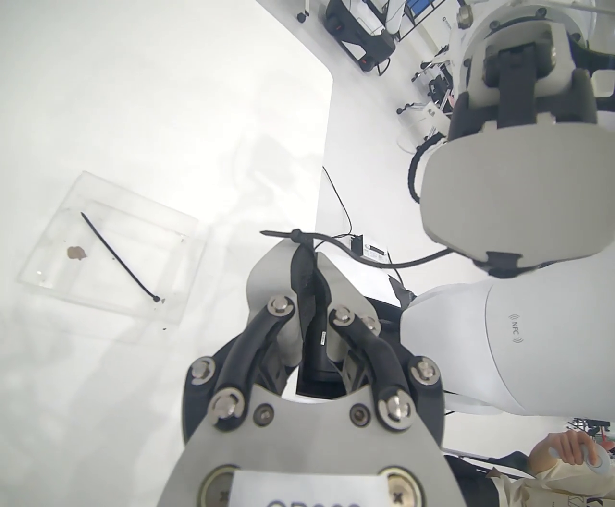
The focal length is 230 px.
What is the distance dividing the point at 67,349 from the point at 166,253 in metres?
0.106

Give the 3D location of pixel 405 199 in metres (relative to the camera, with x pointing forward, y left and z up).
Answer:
(2.075, -0.836, 0.485)

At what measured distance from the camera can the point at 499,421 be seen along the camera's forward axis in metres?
1.995

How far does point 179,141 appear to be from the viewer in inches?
10.38

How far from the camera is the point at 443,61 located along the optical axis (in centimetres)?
283.0

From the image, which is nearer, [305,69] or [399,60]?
[305,69]

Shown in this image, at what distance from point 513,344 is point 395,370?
1.124 ft

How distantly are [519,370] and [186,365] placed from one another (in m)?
0.401

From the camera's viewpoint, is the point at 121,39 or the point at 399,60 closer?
the point at 121,39

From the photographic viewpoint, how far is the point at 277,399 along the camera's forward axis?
0.061 meters

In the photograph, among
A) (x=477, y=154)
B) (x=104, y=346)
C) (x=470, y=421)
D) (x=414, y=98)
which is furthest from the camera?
(x=414, y=98)

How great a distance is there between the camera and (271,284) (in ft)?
0.333

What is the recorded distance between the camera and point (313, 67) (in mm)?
490

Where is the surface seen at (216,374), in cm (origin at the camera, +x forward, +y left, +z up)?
(7.0, 3.0, -3.8)

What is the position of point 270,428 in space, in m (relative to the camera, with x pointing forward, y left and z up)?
(0.054, 0.010, -0.043)

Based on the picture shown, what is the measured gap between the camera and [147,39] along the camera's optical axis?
26.7cm

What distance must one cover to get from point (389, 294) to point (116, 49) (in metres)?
0.912

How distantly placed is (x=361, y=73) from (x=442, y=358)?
2.676 m

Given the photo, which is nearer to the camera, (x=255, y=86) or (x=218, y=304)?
(x=218, y=304)

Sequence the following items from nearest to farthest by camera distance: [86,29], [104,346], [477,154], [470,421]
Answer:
1. [477,154]
2. [104,346]
3. [86,29]
4. [470,421]

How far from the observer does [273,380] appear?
8.3 cm

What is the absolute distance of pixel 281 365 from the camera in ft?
0.299

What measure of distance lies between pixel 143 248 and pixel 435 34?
5.351 meters
